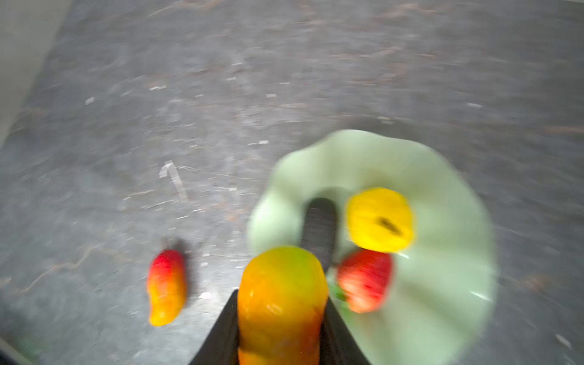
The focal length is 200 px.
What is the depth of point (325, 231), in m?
0.23
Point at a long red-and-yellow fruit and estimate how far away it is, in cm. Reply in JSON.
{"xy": [167, 279], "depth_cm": 25.6}
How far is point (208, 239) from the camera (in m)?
0.29
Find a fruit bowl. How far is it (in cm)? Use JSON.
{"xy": [429, 320], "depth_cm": 20.2}
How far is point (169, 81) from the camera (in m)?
0.34
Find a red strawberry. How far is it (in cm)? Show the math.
Location: (363, 272)
Opposite edges: (336, 276), (387, 285)
Apparent span = sqrt((387 - 336)^2 + (285 - 276)^2) = 52 px
Physical span: about 5.3 cm
Depth = focal length * physical span / apparent span = 200 * 5.3 / 52 = 20.4 cm
